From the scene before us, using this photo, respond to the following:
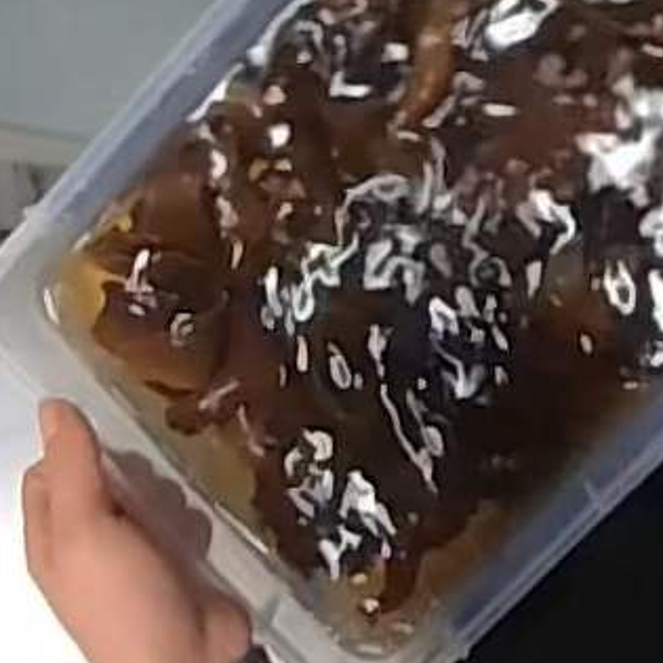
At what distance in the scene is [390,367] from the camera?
0.561 metres

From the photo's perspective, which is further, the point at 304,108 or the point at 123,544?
the point at 304,108

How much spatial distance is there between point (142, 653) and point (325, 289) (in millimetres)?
171

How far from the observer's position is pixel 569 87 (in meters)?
0.526

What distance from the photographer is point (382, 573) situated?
581 millimetres

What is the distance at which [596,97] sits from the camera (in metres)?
0.527

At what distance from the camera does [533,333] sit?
55.7cm

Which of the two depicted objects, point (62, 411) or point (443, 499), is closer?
point (62, 411)

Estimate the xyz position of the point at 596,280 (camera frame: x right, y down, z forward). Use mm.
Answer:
(113, -22, 537)

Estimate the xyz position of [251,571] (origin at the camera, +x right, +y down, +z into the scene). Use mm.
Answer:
(-34, 104, 558)

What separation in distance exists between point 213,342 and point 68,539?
127mm

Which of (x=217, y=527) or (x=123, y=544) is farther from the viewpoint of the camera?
(x=217, y=527)

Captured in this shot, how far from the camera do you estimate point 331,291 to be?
554 millimetres

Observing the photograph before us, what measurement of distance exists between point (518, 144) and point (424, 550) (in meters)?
0.185

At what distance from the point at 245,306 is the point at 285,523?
0.324 feet

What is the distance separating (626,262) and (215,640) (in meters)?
0.229

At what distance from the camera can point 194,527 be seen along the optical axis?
0.543m

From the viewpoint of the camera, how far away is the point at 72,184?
0.508 metres

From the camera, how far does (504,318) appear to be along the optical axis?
55.7cm

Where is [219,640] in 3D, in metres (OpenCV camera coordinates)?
(-0.042, 0.117, 0.491)

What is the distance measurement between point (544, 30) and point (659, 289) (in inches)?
4.70
